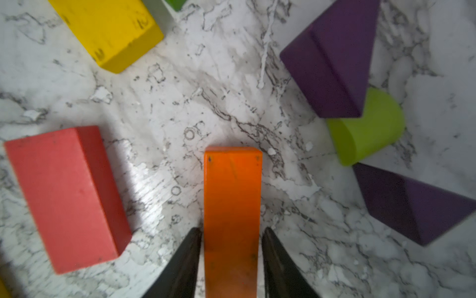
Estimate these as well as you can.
The distance from the fingertips to the purple triangular block @ x=417, y=208 is 9.3cm.
The horizontal and vertical correction to target the orange bar @ x=232, y=203 is 0.1cm left and 2.7cm up.
